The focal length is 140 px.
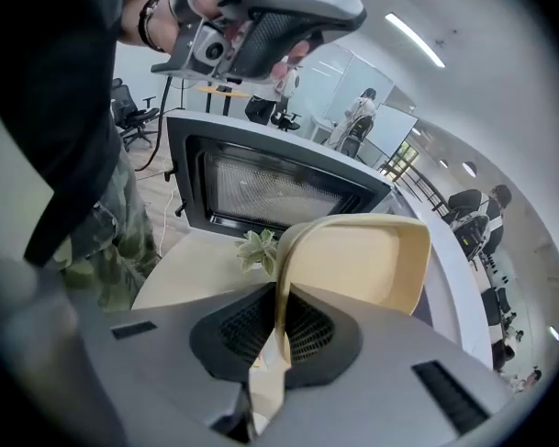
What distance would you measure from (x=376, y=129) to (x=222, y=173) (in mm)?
3594

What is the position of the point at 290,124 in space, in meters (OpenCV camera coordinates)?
(0.233, -2.126, 2.588)

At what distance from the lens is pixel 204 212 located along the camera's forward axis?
0.904ft

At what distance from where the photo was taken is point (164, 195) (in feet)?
4.167

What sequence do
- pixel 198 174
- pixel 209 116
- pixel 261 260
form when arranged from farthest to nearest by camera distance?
1. pixel 261 260
2. pixel 198 174
3. pixel 209 116

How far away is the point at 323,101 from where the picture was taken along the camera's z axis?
2.477m

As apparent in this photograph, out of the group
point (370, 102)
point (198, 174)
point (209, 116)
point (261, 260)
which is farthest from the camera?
point (370, 102)

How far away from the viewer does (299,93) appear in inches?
93.98

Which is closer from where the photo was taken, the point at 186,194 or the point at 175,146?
the point at 175,146

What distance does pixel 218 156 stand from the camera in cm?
18.4

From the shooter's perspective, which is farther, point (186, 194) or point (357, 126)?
point (357, 126)

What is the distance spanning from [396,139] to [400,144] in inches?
5.87

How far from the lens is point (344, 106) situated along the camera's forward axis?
2487 millimetres

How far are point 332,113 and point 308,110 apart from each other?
588 mm

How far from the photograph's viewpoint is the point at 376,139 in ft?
7.572

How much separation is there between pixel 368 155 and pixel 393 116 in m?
1.738

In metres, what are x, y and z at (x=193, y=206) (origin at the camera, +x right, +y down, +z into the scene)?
(-0.177, -0.035, 0.259)

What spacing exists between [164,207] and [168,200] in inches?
3.92

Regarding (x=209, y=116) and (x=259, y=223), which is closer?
(x=209, y=116)

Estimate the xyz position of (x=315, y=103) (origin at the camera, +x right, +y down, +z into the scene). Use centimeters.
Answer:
(82.2, -276.8, 252.9)

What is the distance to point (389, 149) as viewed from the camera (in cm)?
202.5

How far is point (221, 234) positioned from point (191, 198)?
0.408ft

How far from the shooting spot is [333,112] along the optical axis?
2.637 meters
